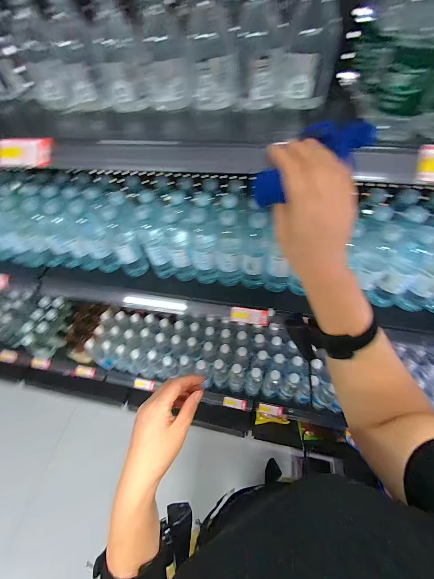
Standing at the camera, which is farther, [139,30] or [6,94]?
[6,94]

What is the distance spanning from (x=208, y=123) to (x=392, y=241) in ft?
1.371

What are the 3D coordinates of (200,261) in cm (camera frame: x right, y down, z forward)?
(-4.2, -7.1, 61.1)

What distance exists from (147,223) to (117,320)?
0.613m

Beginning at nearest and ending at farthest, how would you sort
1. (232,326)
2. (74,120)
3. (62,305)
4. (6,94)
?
(74,120)
(6,94)
(232,326)
(62,305)

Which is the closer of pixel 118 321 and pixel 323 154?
pixel 323 154

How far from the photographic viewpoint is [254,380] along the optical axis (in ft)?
3.129

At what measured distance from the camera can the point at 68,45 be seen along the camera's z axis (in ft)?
1.226

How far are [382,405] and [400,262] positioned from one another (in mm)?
351

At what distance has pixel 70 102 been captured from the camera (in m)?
0.425

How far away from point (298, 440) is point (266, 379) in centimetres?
46.6

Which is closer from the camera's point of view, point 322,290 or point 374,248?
point 322,290

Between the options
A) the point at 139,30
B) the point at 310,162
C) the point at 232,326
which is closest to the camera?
the point at 310,162

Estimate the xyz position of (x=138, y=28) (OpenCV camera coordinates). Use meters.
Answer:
(-0.112, -0.375, 0.349)

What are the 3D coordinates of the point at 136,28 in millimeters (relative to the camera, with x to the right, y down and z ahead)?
(-115, -375, 350)

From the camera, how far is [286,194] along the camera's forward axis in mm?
267

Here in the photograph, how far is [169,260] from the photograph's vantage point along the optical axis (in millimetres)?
642

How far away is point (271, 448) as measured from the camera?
119.6 centimetres

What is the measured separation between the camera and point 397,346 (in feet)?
3.132

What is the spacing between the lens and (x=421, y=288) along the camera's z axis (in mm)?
544

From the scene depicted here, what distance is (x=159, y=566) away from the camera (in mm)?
290

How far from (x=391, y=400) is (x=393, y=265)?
13.55 inches

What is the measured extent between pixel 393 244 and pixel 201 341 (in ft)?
2.450
